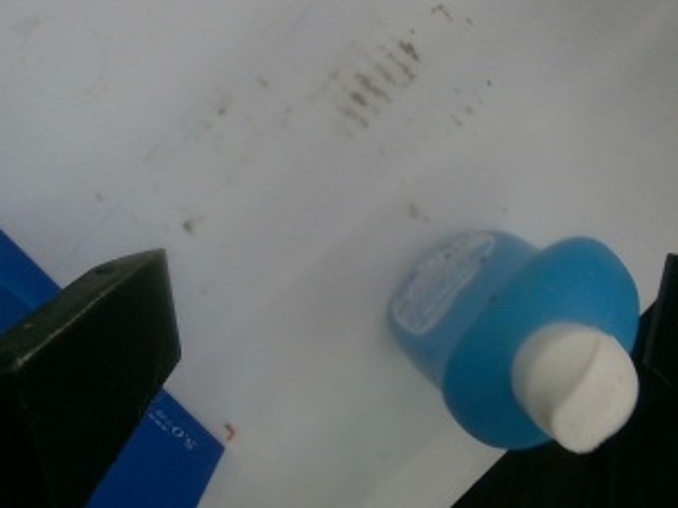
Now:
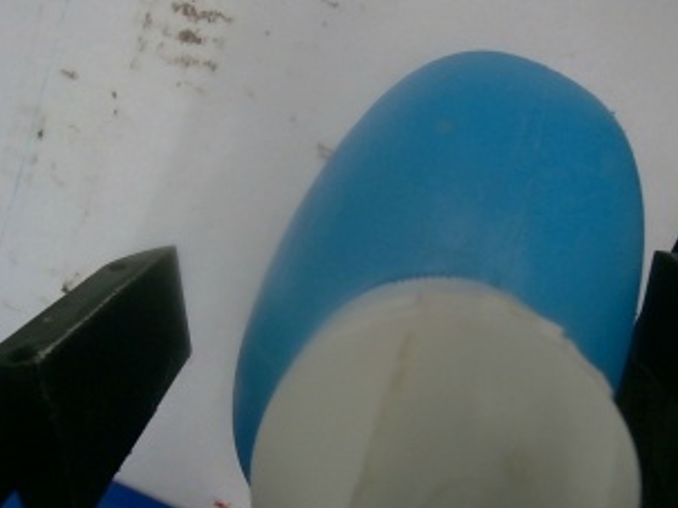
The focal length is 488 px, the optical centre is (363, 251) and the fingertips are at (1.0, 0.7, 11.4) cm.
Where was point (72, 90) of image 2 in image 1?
[260, 92]
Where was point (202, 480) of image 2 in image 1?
[222, 403]
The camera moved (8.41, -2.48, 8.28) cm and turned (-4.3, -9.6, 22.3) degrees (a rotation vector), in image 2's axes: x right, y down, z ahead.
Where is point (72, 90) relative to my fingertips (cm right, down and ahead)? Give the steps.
In image 1: (260, 92)
Lens distortion: small
Corrected for the turn = (260, 92) rotated by (4.3, 9.6, -22.3) degrees = (281, 93)
Parallax in x = 281 - 72 = 209 px
Pixels from centre = 281 - 363 = -82 px
Depth = (focal length * move right - pixels from centre * move ahead) / parallax = (488 * 8.41 - (-82) * 8.28) / 209 = (4104.08 - (-678.96)) / 209 = 4783.04 / 209 = 22.9 cm
Right of the camera ~ -13.8 cm
Down from the camera ~ -7.6 cm
From the fingertips = (right, down, depth) - fingertips = (-13.8, -7.6, 22.9) - (1.0, 0.7, 11.4) = (-14.8, -8.3, 11.5) cm
Between the fingers? no
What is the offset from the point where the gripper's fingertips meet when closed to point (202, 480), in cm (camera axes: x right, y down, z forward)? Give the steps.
In image 1: (222, 403)
Lens distortion: small
Corrected for the turn = (222, 403) rotated by (4.3, 9.6, -22.3) degrees = (365, 386)
Parallax in x = 365 - 202 = 163 px
Pixels from centre = 365 - 363 = 2 px
Depth = (focal length * move right - pixels from centre * move ahead) / parallax = (488 * 8.41 - 2 * 8.28) / 163 = (4104.08 - 16.56) / 163 = 4087.52 / 163 = 25.1 cm
Right of the camera = (x - centre x) * depth / focal length = (202 - 363) * 25.1 / 488 = -8.3 cm
Down from the camera = (y - centre y) * depth / focal length = (480 - 251) * 25.1 / 488 = 11.8 cm
From the fingertips = (right, down, depth) - fingertips = (-8.3, 11.8, 25.1) - (1.0, 0.7, 11.4) = (-9.3, 11.1, 13.7) cm
Between the fingers? no
